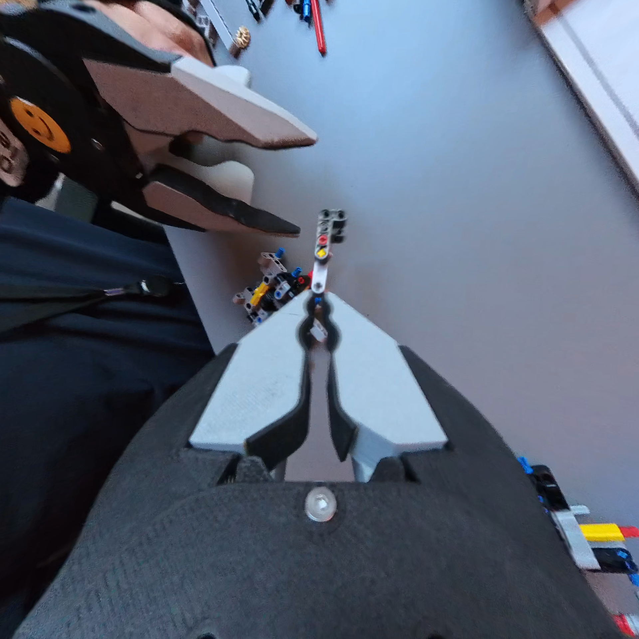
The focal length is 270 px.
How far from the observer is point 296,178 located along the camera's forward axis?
0.218 metres

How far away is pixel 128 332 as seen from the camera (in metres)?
0.293

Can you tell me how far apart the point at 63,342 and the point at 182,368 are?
0.111m

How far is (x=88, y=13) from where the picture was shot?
0.108 m

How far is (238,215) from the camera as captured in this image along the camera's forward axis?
0.170 meters

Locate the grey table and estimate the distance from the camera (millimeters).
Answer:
[467, 207], 166 millimeters

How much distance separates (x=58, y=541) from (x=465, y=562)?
351 mm

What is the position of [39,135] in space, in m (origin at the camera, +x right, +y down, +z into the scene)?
(-0.153, -0.100, 0.147)

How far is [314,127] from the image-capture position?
8.02 inches

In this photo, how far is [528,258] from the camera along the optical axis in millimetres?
156

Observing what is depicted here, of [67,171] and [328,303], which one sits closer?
[328,303]

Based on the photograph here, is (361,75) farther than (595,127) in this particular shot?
Yes

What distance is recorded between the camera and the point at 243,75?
14.1 centimetres

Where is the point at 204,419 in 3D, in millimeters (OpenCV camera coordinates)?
(-30, 26, 69)

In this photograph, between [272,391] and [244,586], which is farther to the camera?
[272,391]

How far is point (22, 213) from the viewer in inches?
10.67

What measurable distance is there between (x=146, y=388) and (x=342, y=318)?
0.279 m

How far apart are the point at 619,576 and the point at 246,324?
316 mm
